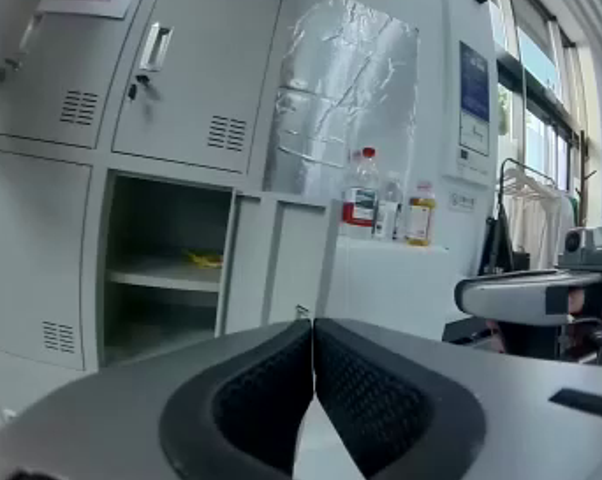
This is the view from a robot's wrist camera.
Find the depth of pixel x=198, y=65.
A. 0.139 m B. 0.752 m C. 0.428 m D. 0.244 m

C.

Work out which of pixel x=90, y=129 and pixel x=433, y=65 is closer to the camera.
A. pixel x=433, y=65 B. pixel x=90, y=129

B.

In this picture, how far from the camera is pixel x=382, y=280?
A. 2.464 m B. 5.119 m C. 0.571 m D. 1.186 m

C.

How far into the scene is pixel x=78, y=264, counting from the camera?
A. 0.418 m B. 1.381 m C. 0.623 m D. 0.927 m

A.

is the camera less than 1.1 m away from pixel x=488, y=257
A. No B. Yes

A.

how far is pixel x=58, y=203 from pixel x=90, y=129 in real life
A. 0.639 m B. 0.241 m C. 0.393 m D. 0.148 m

D.

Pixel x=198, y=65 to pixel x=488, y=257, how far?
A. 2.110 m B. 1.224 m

A.

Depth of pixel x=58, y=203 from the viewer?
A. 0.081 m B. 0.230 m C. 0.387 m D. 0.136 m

C.

